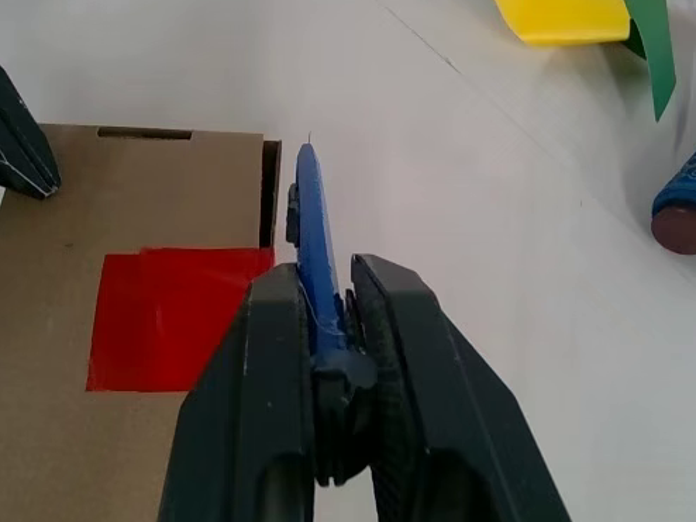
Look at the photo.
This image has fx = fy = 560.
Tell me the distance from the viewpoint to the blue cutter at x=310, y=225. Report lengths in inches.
about 4.3 in
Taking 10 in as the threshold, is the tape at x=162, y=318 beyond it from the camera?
no
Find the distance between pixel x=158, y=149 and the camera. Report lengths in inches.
about 7.8 in
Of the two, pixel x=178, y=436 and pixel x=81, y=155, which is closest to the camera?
pixel x=178, y=436
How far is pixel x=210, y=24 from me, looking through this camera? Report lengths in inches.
about 11.9 in
